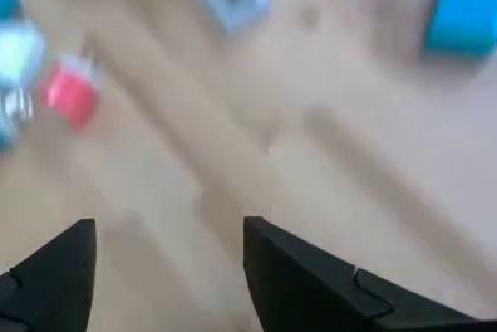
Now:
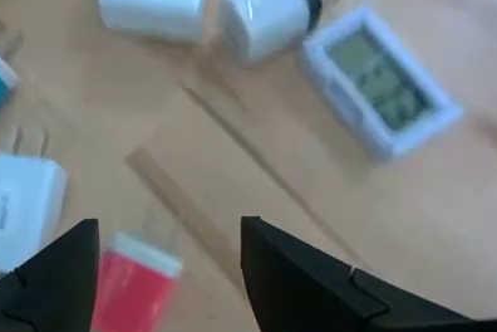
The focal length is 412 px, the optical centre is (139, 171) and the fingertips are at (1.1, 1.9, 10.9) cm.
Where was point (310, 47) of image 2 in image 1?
out of view
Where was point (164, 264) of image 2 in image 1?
[87, 75]
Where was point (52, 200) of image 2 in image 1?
[33, 50]
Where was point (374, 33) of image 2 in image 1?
out of view
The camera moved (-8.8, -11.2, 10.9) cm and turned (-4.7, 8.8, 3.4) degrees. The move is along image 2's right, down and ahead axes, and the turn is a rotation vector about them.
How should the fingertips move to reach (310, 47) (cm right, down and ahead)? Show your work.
Same point in image 1: out of view, so can't triangulate
Depth ≈ 17.6 cm
Right of the camera = (x − centre x) × depth / focal length = (310 − 139) × 17.6 / 412 = 7.3 cm
Down from the camera = (y − centre y) × depth / focal length = (47 − 171) × 17.6 / 412 = -5.3 cm
Offset = (right, down, depth) − fingertips = (7.3, -5.3, 17.6) − (1.1, 1.9, 10.9) = (6.2, -7.2, 6.7) cm
Would closing now pinch that exact spot? no
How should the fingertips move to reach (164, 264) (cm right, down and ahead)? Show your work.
Same point in image 1: (87, 75)
Lens distortion: small
Corrected for the turn = (87, 75) rotated by (4.7, -8.8, -3.4) degrees = (12, 40)
Shift in y = 40 − 264 = -224 px
Pixels from centre = 40 − 171 = -131 px
Depth = (focal length × move down − pixels from centre × move ahead) / shift = (412 × (-11.2) − (-131) × 10.9) / (-224) = (-4614.4 − (-1427.9)) / (-224) = -3186.5 / (-224) = 14.2 cm
Right of the camera = (x − centre x) × depth / focal length = (164 − 139) × 14.2 / 412 = 0.9 cm
Down from the camera = (y − centre y) × depth / focal length = (264 − 171) × 14.2 / 412 = 3.2 cm
Offset = (right, down, depth) − fingertips = (0.9, 3.2, 14.2) − (1.1, 1.9, 10.9) = (-0.2, 1.3, 3.3) cm
Would closing now pinch that exact spot? no
